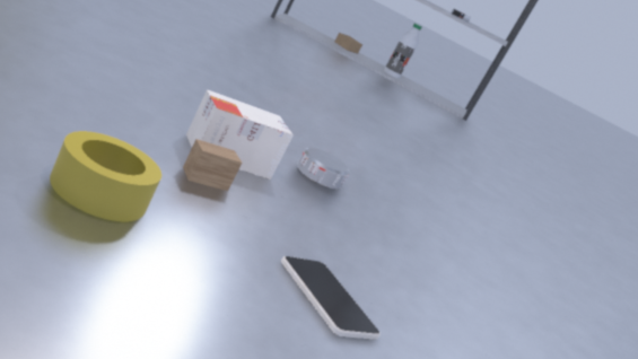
Between the box at x=242, y=132 and the phone at x=330, y=298, which is further from where the shot was taken?
=> The box
depth from camera for pixel x=217, y=136
Measure in centimeters.
=> Roughly 110 cm
Find out if the block at x=211, y=165 is farther than 300 cm from the camera
=> No
